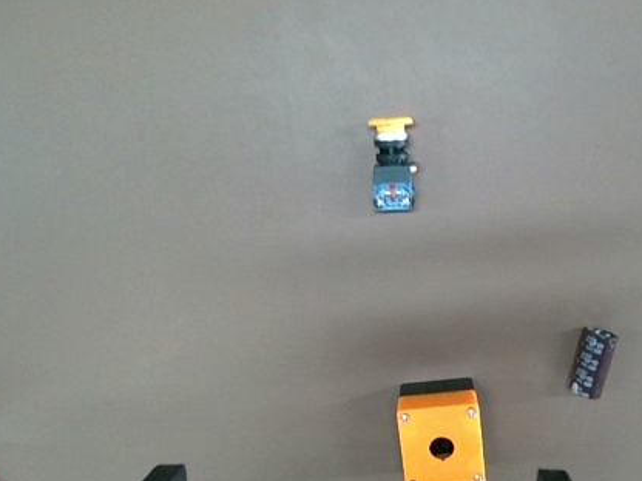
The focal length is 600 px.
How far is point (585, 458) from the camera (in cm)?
59.0
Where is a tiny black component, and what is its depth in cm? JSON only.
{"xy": [596, 346], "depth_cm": 54.5}
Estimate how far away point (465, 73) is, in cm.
52.0
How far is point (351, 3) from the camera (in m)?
0.511
